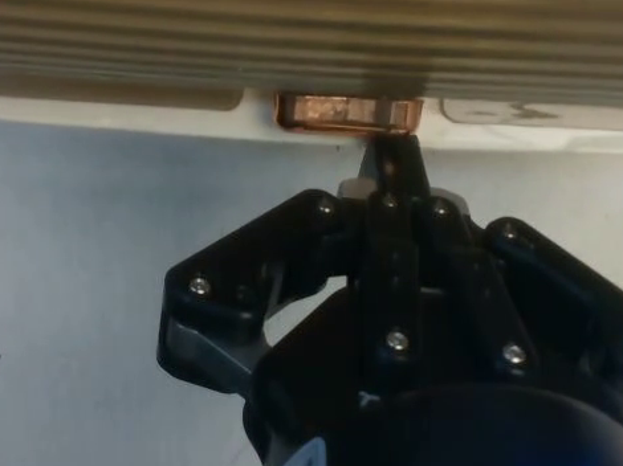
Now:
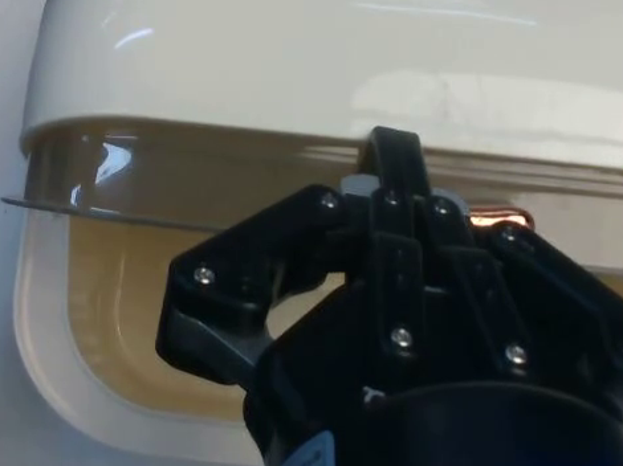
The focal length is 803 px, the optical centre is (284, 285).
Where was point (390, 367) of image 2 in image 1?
moved
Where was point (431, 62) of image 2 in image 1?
out of view
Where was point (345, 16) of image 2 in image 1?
out of view
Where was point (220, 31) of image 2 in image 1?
out of view
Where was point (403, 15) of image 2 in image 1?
out of view
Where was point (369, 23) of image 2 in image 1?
out of view
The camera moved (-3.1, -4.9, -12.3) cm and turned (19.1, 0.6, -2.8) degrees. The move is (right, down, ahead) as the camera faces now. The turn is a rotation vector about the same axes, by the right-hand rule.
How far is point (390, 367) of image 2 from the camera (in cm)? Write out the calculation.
Match in image 1: it moved, so can't triangulate
Depth by eye ≈ 13.5 cm
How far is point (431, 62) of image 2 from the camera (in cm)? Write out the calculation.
Match in image 1: out of view, so can't triangulate
Depth by eye ≈ 24.8 cm
